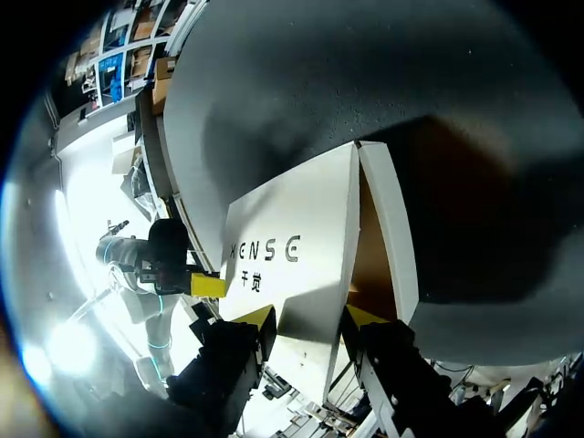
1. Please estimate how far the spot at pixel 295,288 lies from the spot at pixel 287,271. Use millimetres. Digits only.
14
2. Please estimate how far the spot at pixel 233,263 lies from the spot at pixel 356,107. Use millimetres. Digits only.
210
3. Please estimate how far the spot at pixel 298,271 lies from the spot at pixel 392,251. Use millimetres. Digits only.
64
